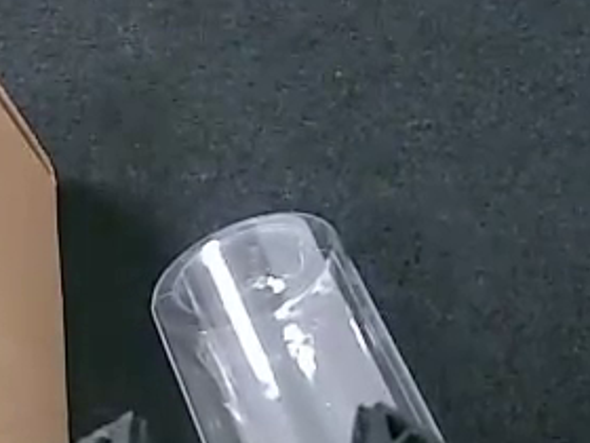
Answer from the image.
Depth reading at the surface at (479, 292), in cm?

21.1

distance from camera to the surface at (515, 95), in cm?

23.3

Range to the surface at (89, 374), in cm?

21.8

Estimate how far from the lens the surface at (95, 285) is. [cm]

22.9

